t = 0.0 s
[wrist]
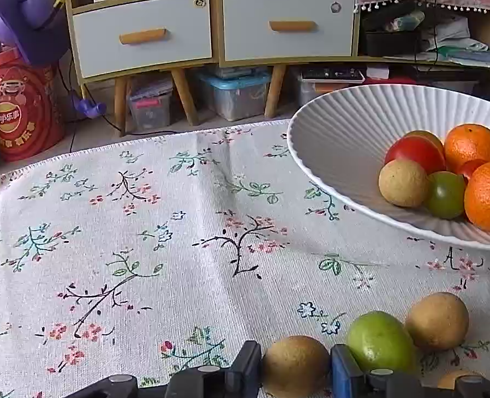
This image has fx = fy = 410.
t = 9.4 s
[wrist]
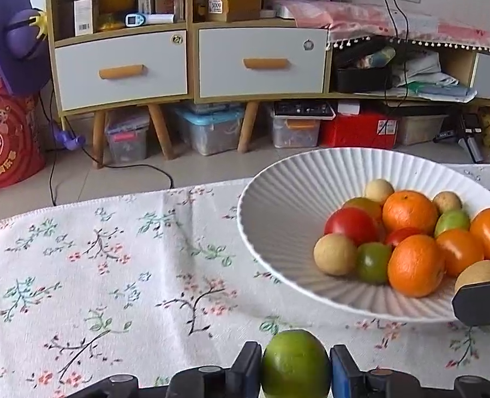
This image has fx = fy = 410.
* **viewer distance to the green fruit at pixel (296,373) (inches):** 5
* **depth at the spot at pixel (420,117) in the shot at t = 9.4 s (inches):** 49
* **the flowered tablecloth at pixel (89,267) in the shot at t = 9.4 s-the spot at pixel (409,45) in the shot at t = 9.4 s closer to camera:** flowered tablecloth at pixel (89,267) in the shot at t = 9.4 s
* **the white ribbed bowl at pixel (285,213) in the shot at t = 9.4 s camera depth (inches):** 12
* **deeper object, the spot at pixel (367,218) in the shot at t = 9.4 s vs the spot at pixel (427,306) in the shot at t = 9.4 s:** spot at pixel (367,218) in the shot at t = 9.4 s
